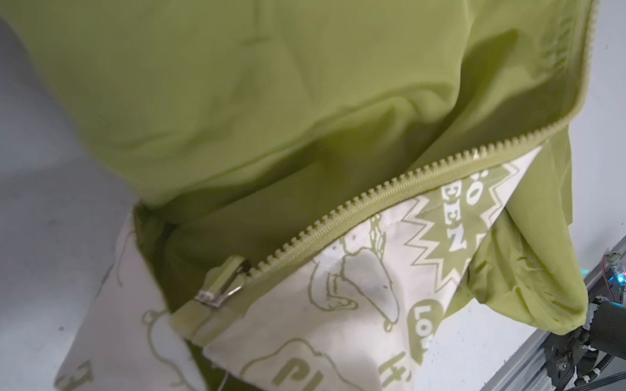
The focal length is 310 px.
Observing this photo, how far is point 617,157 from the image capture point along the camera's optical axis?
0.360 meters

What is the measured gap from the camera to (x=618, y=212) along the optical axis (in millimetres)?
378

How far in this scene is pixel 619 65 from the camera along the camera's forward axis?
341 millimetres

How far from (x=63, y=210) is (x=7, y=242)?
1.9cm

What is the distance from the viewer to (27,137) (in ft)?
0.459

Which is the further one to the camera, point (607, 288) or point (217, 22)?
point (607, 288)

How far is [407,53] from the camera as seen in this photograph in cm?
14.0

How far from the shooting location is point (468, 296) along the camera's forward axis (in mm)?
227

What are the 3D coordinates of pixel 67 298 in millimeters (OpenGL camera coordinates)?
(-102, -42, -146)

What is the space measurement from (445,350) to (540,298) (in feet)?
0.318

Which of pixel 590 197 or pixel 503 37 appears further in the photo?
pixel 590 197

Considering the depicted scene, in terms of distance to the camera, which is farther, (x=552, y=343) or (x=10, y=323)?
(x=552, y=343)

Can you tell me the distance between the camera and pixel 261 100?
13.5 cm

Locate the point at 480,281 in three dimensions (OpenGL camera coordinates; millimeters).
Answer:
(123, -59, -202)

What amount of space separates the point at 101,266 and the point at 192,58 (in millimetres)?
94

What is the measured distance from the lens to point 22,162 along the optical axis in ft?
0.456

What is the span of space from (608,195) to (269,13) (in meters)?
0.474

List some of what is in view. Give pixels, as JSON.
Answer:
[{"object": "slider", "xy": [223, 287]}]
